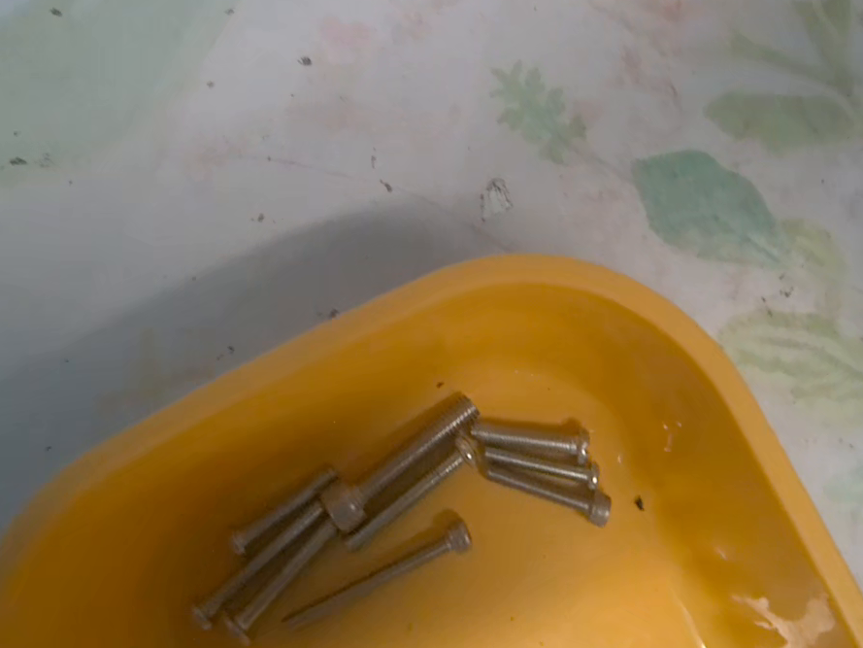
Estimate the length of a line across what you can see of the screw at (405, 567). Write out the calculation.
Actual size ≈ 5.2 cm
Opposite edges: (298, 628), (468, 532)
Apparent size = sqrt((468 - 298)^2 + (628 - 532)^2) = 195 px
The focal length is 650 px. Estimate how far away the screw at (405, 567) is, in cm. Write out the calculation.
Depth = focal length * actual size / apparent size = 650 * 5.2 / 195 = 17.3 cm
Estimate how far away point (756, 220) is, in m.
0.204
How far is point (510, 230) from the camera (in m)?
0.201
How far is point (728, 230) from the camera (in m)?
0.203
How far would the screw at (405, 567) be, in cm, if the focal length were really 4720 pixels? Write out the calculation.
Depth = focal length * actual size / apparent size = 4720 * 5.2 / 195 = 125.9 cm
